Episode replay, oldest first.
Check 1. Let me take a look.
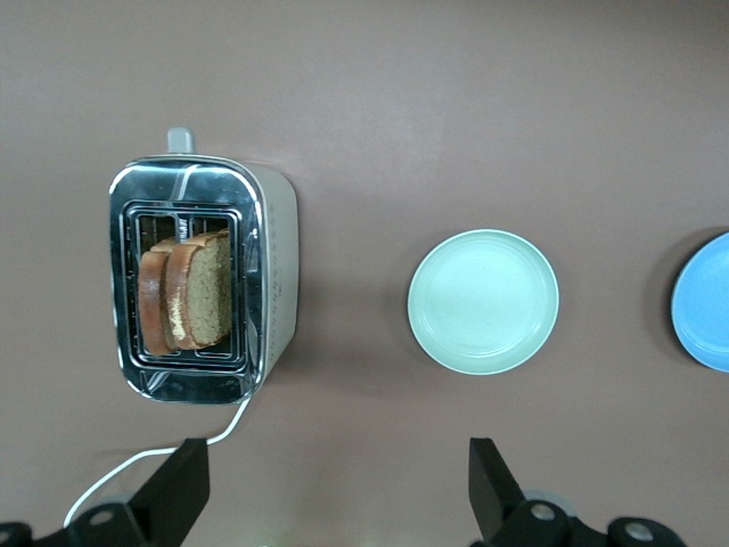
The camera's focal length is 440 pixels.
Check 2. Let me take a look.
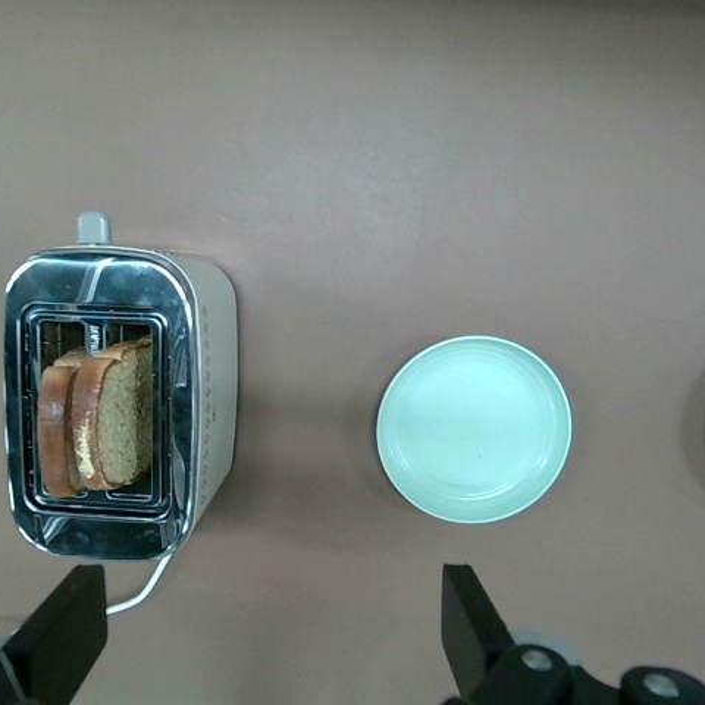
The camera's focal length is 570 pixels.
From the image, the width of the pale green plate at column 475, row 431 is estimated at 20.0 centimetres.
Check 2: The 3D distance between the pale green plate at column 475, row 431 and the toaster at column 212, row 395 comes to 28.6 centimetres.
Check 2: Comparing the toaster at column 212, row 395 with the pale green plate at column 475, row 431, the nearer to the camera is the toaster.
